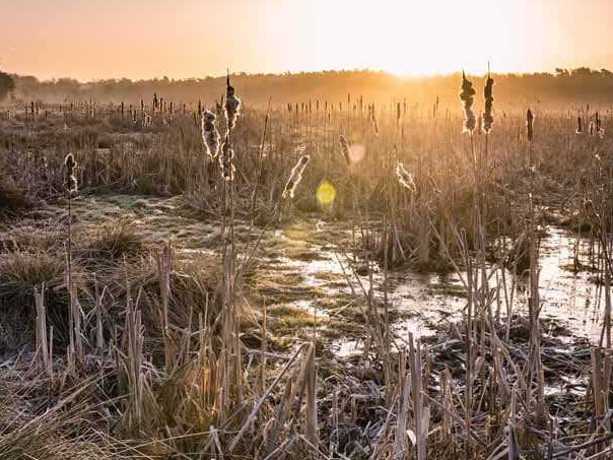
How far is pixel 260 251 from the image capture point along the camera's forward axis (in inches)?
256

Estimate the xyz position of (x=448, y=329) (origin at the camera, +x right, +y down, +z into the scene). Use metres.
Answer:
(0.75, 0.53, 3.63)

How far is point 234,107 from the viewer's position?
3.06 m

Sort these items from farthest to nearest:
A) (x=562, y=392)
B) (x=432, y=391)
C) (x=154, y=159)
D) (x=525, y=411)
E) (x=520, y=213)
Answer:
(x=154, y=159), (x=520, y=213), (x=562, y=392), (x=432, y=391), (x=525, y=411)

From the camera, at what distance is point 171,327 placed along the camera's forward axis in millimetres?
3840

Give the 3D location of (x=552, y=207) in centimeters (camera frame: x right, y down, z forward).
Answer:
(315, -27, 895)

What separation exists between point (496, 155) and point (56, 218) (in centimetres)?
671

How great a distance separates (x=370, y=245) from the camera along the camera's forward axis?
6821 mm

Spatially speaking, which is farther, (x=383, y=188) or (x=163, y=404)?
(x=383, y=188)

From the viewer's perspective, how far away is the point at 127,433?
2696 mm

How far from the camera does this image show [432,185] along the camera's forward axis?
7.56 metres

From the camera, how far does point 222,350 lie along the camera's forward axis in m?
2.75

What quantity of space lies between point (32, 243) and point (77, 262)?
78cm

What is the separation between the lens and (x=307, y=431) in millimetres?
2447

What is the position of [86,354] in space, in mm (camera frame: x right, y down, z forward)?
(-1119, 636, 3398)

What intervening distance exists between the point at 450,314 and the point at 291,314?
109 centimetres

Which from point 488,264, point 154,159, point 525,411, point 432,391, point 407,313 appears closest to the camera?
point 525,411

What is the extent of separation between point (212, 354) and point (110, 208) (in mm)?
5869

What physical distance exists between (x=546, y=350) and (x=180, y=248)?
3.52 metres

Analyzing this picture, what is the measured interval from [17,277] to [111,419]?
213 cm

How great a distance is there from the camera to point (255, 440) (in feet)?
8.58

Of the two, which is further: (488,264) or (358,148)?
(358,148)

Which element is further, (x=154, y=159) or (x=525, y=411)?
(x=154, y=159)
